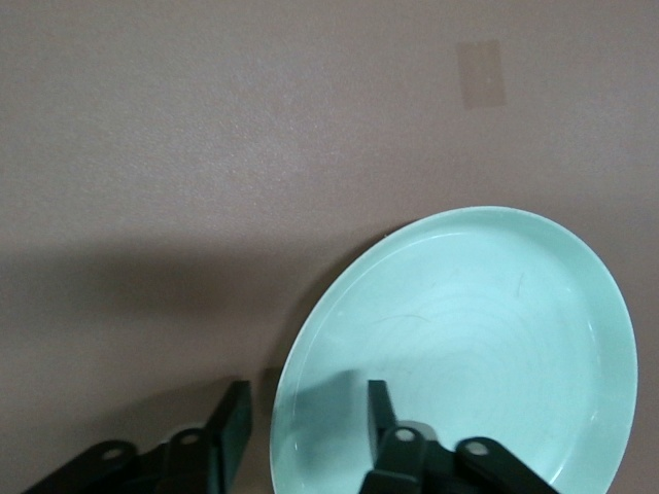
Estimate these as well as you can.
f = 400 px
[request] What's the distance to the green plate seen at (463, 341) from the camera position?
[reply] 0.19 metres
[request] Find the distance between the point at (171, 89) and the camera.
[reply] 0.15 metres
[request] How far away from the viewer does the point at (347, 400) sit?
[reply] 0.17 metres
[request] How distant is the green plate seen at (463, 341) from the point at (261, 68)?
[reply] 0.15 metres
[request] Estimate how far from the lens the point at (557, 472) is.
[reply] 0.21 metres
[request] i need the depth for the point at (426, 258)
[reply] 0.18 metres
[request] What's the depth of the point at (261, 68) in this frame?
[reply] 0.15 metres
[request] Tell me how far it is between the point at (557, 472) and the point at (347, 400).
[reply] 0.13 metres
